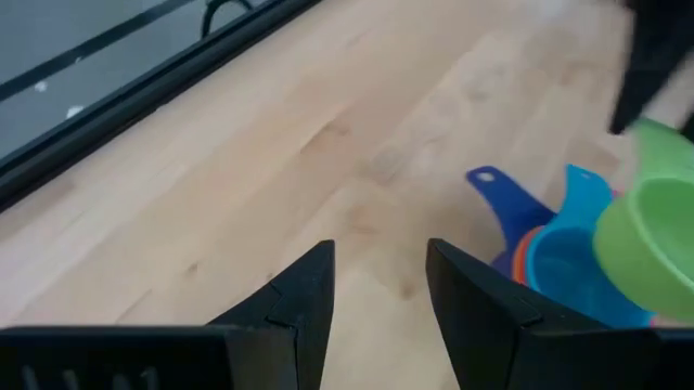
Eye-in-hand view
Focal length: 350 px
Question: In the end effector's frame, what is the left/right and up/down move toward the light blue cup at (x=565, y=275)? Use a full sentence.
Answer: To point right at the light blue cup at (x=565, y=275), I need to shift 0.126 meters right and 0.066 meters down.

Question: How far away along the pointing direction is the light blue cup at (x=565, y=275) from the gripper fingertips? Use a full sentence.
Answer: The remaining forward travel before the fingers are even with the light blue cup at (x=565, y=275) is 0.095 meters.

Question: Camera view: the small green plastic measuring cup at (x=644, y=232) left or right of the gripper? Use a full sentence.
Answer: Measured against the claw, the small green plastic measuring cup at (x=644, y=232) lies right.

Question: gripper pushed 0.04 meters where it points... still short of the small green plastic measuring cup at (x=644, y=232)?
Answer: Nope.

